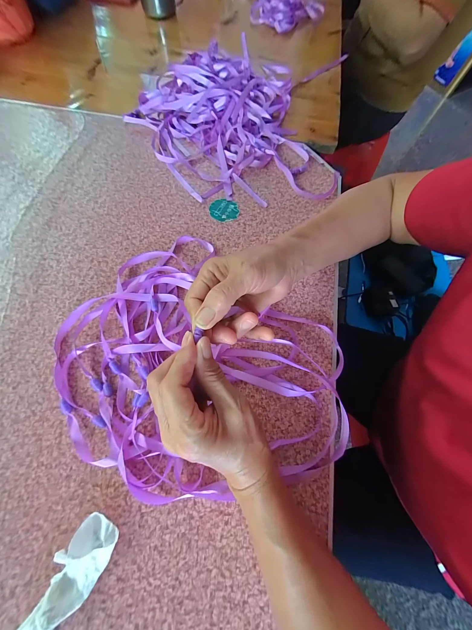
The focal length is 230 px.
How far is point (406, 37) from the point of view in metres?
0.522

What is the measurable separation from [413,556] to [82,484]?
476 millimetres

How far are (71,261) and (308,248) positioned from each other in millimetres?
316

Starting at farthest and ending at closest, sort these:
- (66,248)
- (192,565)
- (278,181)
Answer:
(278,181) → (66,248) → (192,565)

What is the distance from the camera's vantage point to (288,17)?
1.703 ft

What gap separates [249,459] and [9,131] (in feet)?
2.082

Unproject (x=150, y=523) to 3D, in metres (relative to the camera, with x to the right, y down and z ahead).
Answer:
(-0.084, 0.204, 0.228)

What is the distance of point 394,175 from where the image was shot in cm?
30.9

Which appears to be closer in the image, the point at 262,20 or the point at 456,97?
the point at 262,20

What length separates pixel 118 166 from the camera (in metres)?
0.387

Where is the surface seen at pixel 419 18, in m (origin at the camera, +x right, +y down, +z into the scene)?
(0.393, -0.635, 0.500)

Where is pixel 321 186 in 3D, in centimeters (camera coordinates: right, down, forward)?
(14.1, -21.2, 38.5)

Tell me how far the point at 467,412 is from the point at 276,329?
19.0cm

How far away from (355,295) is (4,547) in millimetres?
792

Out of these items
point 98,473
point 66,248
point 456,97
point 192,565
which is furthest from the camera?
point 456,97

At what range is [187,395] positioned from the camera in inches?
6.57

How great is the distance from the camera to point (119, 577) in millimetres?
214

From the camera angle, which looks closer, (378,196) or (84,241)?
(378,196)

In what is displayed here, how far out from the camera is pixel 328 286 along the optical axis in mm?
324

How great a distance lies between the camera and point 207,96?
0.408 meters

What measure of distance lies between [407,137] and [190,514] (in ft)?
7.015

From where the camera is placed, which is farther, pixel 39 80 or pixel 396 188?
pixel 39 80

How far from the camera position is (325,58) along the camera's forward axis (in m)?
0.548
